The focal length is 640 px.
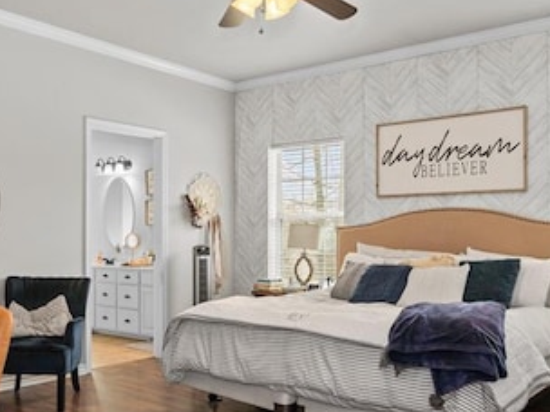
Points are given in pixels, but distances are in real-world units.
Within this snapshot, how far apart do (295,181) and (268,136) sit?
57 cm

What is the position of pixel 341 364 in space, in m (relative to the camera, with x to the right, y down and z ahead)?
(0.34, 0.83, 3.33)

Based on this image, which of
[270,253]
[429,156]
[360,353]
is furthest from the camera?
[270,253]

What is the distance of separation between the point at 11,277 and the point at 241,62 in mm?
2879

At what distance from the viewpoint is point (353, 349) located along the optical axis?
331 cm

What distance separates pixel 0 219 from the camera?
4780mm

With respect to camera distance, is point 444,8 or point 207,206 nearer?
point 444,8

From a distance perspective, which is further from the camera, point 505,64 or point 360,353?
point 505,64

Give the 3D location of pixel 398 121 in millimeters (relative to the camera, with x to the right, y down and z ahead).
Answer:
(1088, -732, 5802)

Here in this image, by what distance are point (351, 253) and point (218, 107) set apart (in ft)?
7.52

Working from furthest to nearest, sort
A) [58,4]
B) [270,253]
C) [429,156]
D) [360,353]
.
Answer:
1. [270,253]
2. [429,156]
3. [58,4]
4. [360,353]

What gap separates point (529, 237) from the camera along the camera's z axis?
16.4 ft

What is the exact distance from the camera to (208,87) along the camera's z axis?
671cm

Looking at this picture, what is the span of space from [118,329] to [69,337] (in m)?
3.10

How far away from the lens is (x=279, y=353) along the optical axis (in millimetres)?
3580

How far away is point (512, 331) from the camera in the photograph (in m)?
3.32

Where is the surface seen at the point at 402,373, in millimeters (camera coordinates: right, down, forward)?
(620, 820, 3118)

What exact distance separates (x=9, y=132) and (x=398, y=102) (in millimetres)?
3268

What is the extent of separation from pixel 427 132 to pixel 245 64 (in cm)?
186

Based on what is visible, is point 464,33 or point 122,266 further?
point 122,266

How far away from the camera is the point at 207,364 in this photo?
153 inches

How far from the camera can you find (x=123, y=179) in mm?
8137

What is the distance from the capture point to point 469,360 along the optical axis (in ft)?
9.67
